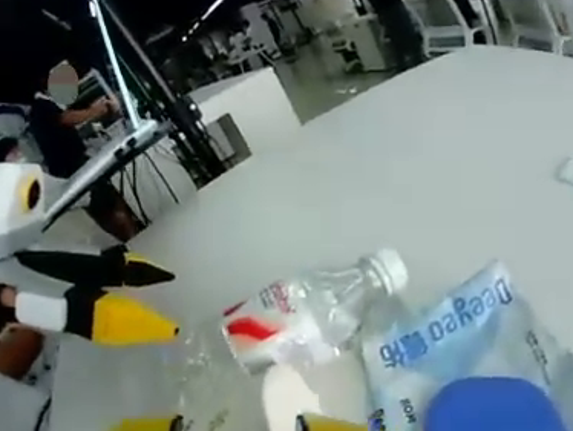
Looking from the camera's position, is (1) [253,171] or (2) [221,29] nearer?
(1) [253,171]

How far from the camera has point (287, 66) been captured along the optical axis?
483.1 cm

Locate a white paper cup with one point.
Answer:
[285,417]

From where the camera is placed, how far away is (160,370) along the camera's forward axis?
238mm

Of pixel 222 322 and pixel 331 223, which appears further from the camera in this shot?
pixel 331 223

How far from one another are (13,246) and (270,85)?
1.921 meters

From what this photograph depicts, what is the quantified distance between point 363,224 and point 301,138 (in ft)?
0.966

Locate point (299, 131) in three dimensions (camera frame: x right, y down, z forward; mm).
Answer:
(27, -156, 582)

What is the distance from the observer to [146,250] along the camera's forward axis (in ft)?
1.470

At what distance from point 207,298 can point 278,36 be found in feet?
17.852

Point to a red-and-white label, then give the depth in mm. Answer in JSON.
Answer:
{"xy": [305, 321], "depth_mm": 164}

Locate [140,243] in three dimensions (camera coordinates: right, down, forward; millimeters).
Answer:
(-237, 40, 484)

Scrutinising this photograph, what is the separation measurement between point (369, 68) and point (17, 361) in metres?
4.277

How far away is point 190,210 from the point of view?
49.5 centimetres

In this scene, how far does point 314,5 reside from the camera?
164.25 inches

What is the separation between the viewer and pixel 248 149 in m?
1.935

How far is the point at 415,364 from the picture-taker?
156mm

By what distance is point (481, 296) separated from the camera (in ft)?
0.514

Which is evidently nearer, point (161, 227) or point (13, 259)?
point (13, 259)
